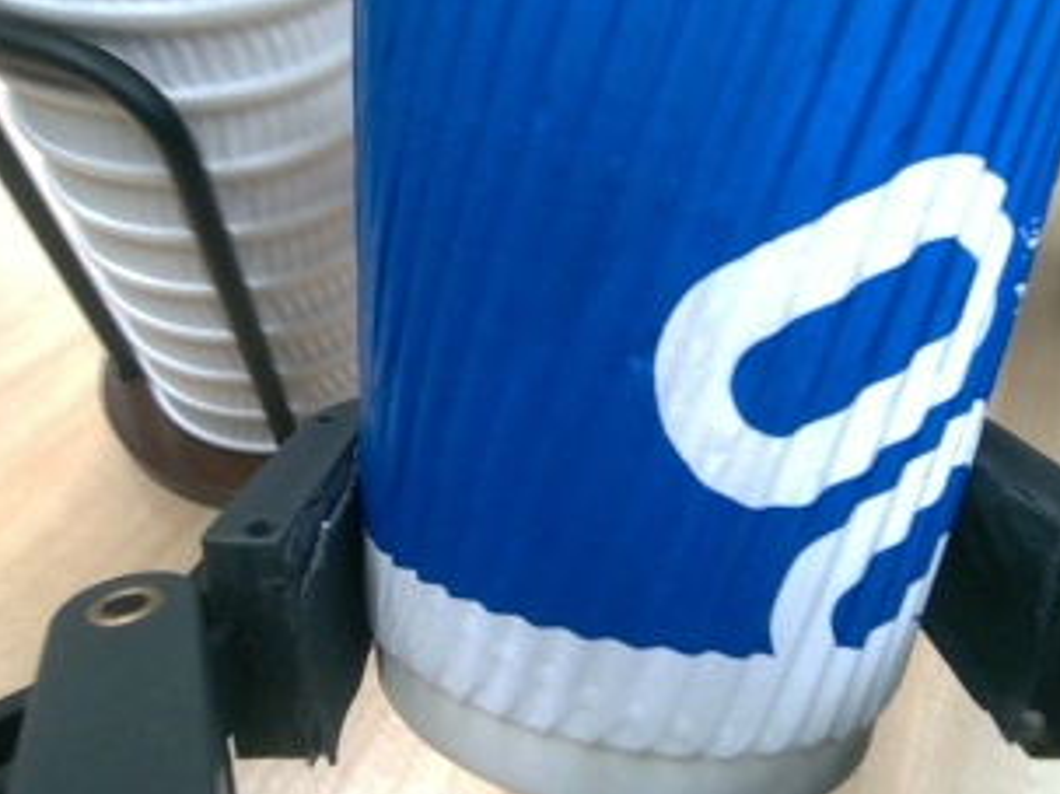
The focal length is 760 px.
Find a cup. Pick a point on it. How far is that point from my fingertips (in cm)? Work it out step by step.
Where the fingertips would meet: at (622, 453), depth ≈ 11.4 cm
Cup: at (701, 190), depth ≈ 4.9 cm
Ahead = object depth - fingertip depth = 4.9 - 11.4 = -6.5 cm
Right of the fingertips ≈ 0.0 cm
Down from the fingertips ≈ -2.1 cm
Distance = sqrt(ahead^2 + right^2 + down^2) = sqrt((-6.5)^2 + 0.0^2 + (-2.1)^2) = 6.8 cm
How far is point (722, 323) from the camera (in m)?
0.052
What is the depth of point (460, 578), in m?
0.065
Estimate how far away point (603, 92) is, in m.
0.048
